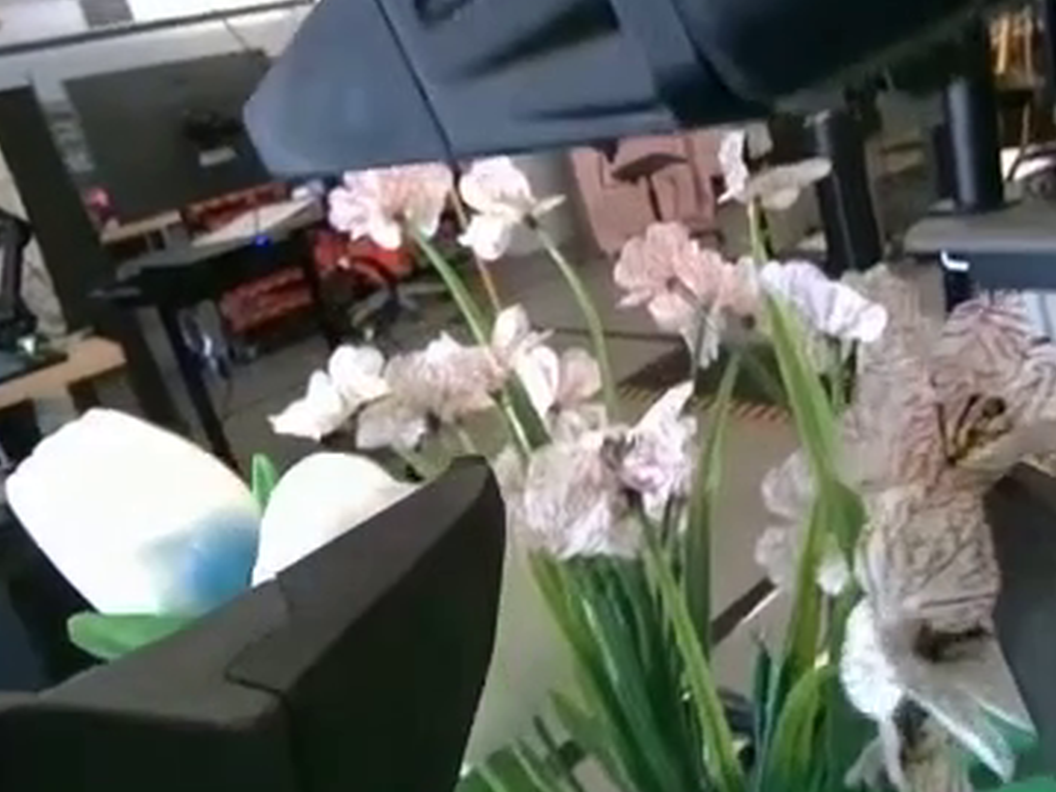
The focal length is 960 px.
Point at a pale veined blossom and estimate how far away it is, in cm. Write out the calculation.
Position in the image: (386, 201)
Endpoints: (327, 207), (442, 207)
Apparent span = 442 - 327 = 115 px
Actual span: about 3.2 cm
Distance = focal length * actual span / apparent span = 960 * 3.2 / 115 = 26.7 cm
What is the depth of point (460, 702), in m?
0.089
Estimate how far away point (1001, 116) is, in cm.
85.5
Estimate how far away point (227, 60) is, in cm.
286.5
